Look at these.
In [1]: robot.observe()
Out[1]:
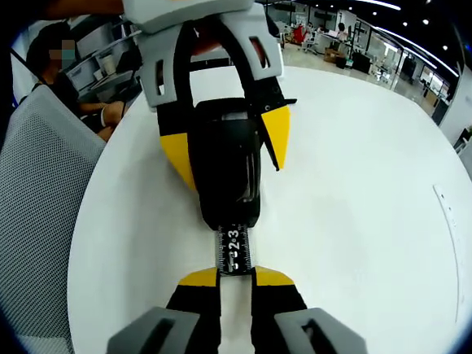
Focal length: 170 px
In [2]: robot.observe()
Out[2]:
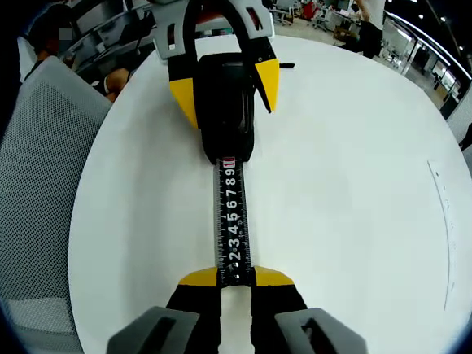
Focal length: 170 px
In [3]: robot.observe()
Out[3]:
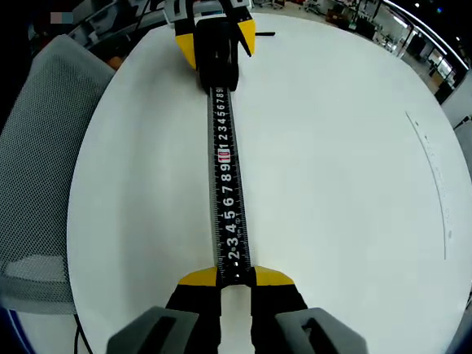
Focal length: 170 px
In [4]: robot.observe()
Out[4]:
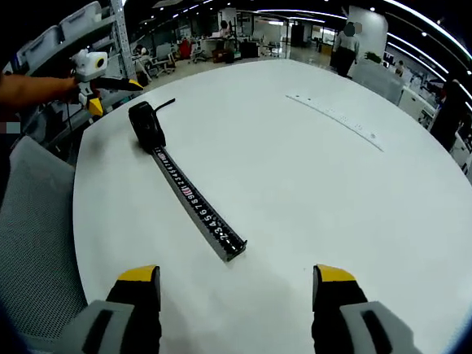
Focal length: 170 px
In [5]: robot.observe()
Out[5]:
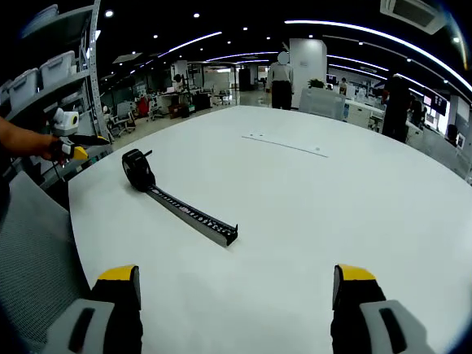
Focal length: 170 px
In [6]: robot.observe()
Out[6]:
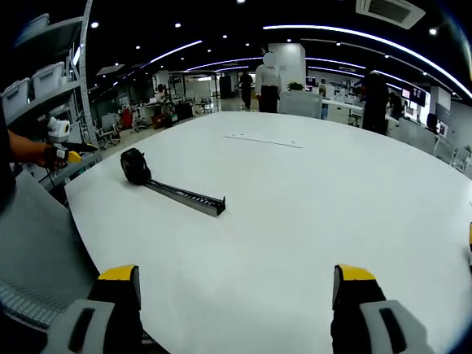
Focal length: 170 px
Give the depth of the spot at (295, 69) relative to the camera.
around 463.5 centimeters
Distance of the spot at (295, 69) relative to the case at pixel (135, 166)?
around 597.5 centimeters
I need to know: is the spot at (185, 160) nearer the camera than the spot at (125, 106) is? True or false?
true
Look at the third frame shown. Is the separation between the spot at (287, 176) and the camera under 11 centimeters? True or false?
false
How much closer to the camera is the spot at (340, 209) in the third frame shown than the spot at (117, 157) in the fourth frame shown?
15.8 centimeters
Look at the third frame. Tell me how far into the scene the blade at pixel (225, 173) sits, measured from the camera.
around 13.8 centimeters
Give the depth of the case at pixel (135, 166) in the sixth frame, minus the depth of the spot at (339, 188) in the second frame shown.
21.7 centimeters
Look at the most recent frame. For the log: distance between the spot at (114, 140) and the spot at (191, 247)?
around 473.4 centimeters
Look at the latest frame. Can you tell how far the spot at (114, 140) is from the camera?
around 361.3 centimeters
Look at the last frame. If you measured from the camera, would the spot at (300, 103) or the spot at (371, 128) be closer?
the spot at (300, 103)
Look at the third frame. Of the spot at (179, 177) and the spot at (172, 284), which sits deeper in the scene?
the spot at (179, 177)
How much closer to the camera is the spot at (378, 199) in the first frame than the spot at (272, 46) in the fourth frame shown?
395.2 centimeters
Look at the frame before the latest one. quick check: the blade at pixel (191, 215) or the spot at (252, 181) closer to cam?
the blade at pixel (191, 215)
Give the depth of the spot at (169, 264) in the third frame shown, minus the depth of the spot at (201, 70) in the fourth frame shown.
-320.1 centimeters
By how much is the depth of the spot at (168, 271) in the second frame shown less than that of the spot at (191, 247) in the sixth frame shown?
10.3 centimeters
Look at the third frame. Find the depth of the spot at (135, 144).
around 16.4 centimeters
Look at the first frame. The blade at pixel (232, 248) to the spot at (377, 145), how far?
around 26.2 centimeters
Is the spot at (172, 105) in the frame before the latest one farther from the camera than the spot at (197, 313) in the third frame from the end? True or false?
true
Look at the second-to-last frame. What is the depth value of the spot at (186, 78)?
around 503.0 centimeters
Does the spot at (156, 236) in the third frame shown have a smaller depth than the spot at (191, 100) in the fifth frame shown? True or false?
true
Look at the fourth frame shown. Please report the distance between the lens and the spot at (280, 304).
around 12.7 centimeters
